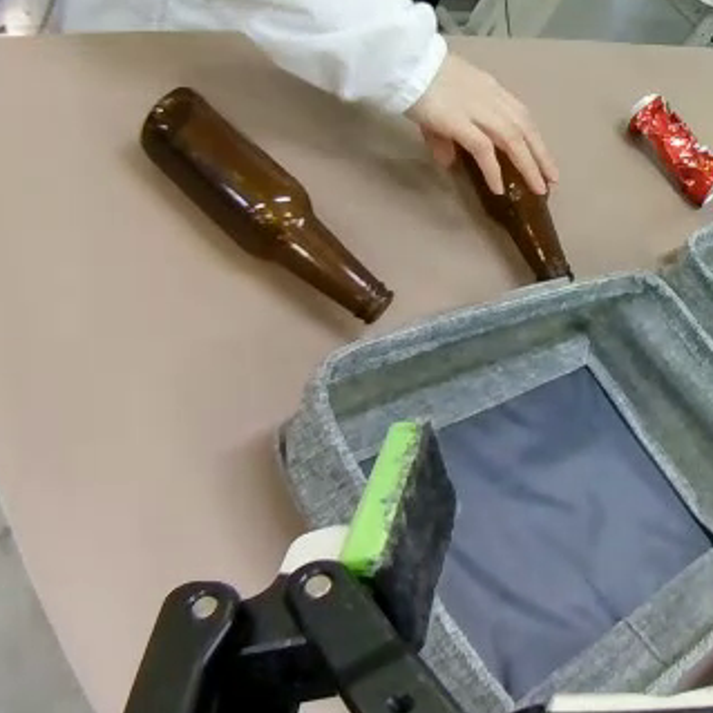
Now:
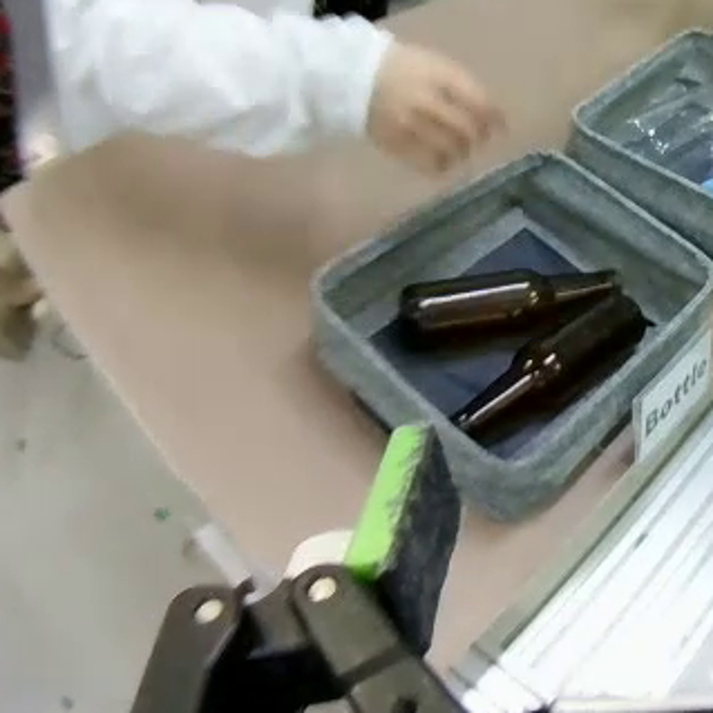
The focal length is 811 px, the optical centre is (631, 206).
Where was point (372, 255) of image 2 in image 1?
[409, 351]
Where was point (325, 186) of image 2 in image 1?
[345, 215]
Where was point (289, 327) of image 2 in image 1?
[246, 401]
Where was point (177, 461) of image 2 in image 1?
[29, 548]
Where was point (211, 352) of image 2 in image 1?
[123, 396]
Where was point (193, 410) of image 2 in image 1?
[73, 477]
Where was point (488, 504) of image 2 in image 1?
out of view
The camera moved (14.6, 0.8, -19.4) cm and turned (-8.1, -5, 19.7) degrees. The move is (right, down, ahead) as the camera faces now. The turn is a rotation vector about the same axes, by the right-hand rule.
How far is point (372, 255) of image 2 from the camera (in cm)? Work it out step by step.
Match in image 1: (409, 351)
Lens distortion: too large to triangulate
Estimated depth ≈ 62.7 cm
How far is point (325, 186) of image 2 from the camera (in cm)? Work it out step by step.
Match in image 1: (345, 215)
Lens distortion: too large to triangulate
Estimated depth ≈ 75.3 cm
